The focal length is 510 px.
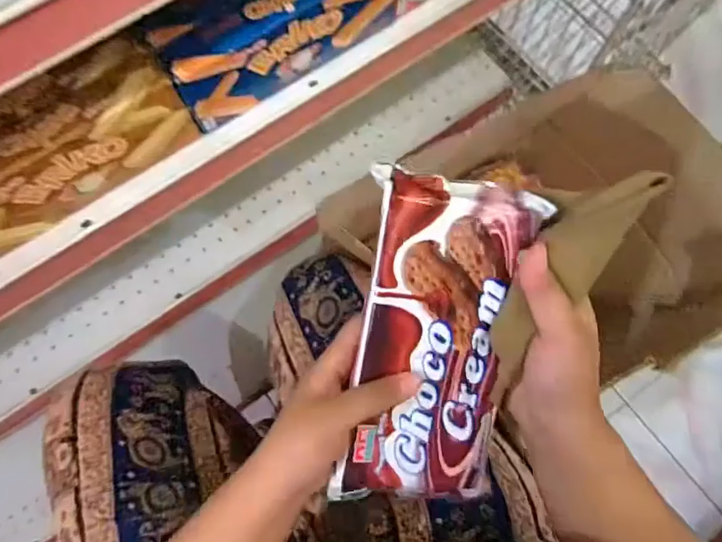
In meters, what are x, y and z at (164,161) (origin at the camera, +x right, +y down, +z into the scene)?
(-0.175, -0.097, 0.453)

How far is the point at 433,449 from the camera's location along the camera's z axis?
0.338 meters

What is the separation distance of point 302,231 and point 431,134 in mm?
238

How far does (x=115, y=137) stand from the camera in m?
0.400

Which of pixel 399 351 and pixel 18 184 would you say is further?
pixel 18 184

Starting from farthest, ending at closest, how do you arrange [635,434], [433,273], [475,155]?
[635,434], [475,155], [433,273]

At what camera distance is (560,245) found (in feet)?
0.973

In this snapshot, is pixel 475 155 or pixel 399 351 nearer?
pixel 399 351

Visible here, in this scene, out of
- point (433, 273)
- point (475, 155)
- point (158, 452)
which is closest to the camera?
point (433, 273)

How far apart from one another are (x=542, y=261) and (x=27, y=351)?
0.638m

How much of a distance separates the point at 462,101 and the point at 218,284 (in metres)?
0.433

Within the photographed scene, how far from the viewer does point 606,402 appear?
102.9 cm

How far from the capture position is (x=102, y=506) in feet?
1.462

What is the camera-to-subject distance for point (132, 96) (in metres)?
0.386

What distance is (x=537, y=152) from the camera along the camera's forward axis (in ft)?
2.648

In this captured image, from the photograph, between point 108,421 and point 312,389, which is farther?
point 108,421

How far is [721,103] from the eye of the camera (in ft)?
4.271

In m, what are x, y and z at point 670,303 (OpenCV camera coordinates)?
(0.469, 0.049, 0.769)

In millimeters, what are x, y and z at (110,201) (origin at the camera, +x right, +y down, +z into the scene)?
(-219, -61, 444)

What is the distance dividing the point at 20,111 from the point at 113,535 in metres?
0.352

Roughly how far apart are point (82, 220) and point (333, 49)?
27.2 cm

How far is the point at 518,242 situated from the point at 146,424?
389 mm

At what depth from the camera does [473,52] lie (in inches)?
29.19
